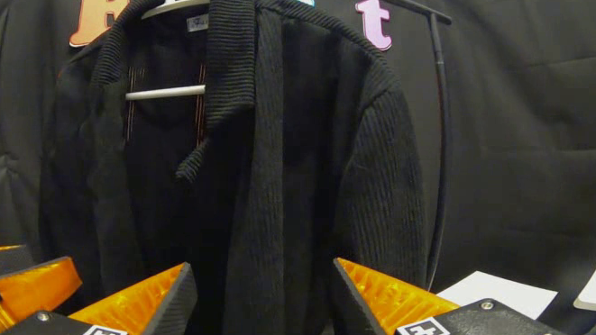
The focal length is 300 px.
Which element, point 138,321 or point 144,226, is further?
point 144,226

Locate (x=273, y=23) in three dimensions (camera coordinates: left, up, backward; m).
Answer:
(0.015, 0.120, -0.189)

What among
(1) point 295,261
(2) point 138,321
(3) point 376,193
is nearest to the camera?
(2) point 138,321

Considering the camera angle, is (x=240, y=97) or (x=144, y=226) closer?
(x=240, y=97)

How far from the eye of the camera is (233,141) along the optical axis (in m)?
0.19

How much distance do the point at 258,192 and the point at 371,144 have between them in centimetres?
7.9

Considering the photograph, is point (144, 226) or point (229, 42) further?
point (144, 226)

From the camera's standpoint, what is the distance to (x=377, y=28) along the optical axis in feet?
3.76

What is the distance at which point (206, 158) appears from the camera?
0.19 metres

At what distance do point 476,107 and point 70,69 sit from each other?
1.37 meters

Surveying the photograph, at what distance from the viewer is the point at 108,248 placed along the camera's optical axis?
214 millimetres

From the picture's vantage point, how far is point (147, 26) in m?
0.23

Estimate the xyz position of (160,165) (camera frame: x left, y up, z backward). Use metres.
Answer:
(0.125, 0.000, -0.245)

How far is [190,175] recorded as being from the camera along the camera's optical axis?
17.5 centimetres

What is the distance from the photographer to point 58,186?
9.33 inches

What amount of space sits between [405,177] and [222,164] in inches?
4.90

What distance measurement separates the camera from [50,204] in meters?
0.24

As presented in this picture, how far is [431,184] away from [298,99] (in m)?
1.32

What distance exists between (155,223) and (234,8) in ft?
0.73

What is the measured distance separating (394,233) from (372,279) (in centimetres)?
6.0

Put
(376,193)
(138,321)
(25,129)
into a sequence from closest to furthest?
(138,321), (376,193), (25,129)

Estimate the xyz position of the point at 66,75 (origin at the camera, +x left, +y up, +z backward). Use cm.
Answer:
(25.3, 10.8, -22.8)

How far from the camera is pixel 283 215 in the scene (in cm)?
20.7
